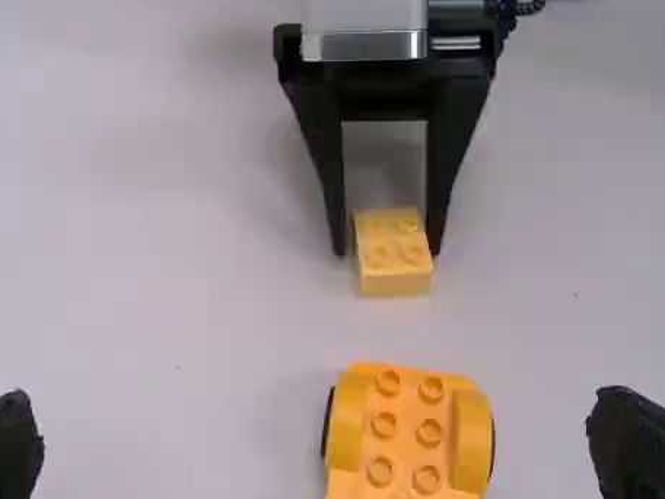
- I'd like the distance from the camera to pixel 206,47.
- 0.380 m.
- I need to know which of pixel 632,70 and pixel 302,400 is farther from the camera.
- Pixel 632,70.
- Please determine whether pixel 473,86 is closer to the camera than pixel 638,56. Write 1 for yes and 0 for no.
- 1
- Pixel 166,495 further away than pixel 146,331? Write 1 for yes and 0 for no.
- 0
